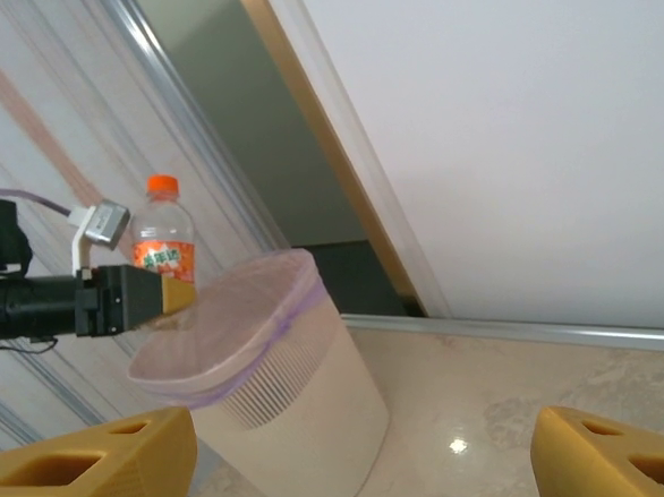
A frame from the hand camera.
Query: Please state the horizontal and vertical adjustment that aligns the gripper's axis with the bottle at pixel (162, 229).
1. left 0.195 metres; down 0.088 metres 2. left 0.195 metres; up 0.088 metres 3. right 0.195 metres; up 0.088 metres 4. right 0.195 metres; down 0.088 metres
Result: 1
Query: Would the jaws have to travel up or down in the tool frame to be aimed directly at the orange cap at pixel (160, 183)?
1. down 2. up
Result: 1
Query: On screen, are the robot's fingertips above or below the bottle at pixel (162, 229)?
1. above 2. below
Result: 2
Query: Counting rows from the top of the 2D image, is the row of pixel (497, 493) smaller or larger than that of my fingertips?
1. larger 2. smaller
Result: 1
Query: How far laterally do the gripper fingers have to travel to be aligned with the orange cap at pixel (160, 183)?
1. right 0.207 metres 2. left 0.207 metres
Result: 2
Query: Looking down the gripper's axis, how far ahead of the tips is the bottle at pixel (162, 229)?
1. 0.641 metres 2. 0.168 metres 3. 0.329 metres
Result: 3
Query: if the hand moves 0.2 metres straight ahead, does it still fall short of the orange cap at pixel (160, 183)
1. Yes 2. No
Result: 1
